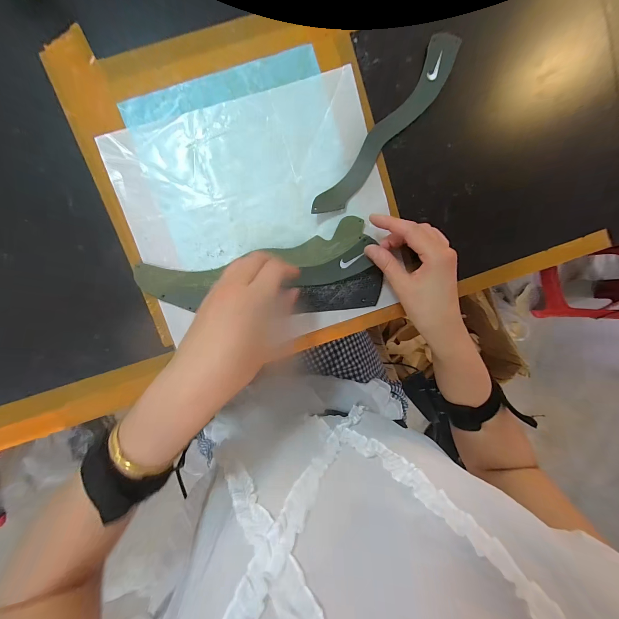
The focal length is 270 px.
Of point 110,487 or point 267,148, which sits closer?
point 110,487

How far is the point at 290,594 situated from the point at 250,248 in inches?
10.92

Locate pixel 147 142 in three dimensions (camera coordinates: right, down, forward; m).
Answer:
(-0.167, -0.173, 0.279)

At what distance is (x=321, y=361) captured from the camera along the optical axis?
458 millimetres

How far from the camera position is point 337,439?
0.282 metres

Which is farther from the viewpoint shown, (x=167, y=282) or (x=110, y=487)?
(x=167, y=282)

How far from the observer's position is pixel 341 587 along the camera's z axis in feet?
0.529

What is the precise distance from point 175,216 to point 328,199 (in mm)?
165

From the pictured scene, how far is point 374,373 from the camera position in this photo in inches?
19.60

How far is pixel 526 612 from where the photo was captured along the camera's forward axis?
0.458ft

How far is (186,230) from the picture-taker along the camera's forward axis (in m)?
0.291

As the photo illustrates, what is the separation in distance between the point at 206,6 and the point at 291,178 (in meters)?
0.385

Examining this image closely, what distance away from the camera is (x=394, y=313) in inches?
12.54

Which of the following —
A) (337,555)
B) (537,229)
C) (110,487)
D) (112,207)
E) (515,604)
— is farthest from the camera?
(537,229)

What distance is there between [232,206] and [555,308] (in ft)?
4.353

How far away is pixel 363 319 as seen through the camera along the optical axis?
0.318 metres

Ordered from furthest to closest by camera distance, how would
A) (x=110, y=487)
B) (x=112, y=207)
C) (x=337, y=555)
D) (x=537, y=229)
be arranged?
(x=537, y=229)
(x=112, y=207)
(x=110, y=487)
(x=337, y=555)

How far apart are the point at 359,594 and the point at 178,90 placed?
1.439 feet

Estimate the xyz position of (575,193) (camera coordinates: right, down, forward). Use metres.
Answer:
(0.420, -0.182, 0.426)

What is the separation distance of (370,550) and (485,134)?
0.882 m

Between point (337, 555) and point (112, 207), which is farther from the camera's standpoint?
point (112, 207)

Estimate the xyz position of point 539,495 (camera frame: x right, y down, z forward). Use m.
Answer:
(0.235, 0.190, 0.276)

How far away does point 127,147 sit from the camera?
277 millimetres
